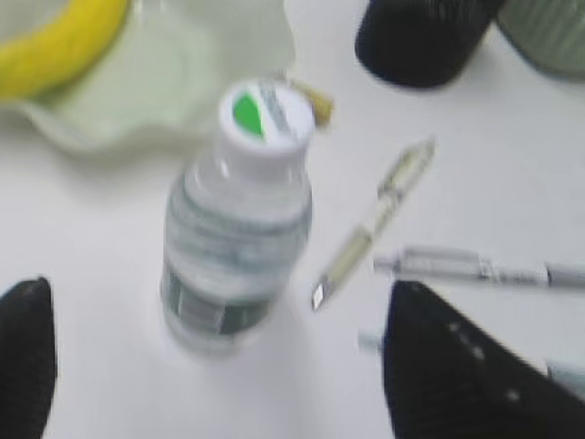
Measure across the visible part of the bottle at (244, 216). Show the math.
Real span ≈ 5.6 cm
Endpoints: (166, 212), (310, 220)
Span in the image = √((310 − 166)² + (220 − 212)²) = 144 px
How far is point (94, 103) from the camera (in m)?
0.423
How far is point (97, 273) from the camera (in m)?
0.354
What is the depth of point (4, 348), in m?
0.094
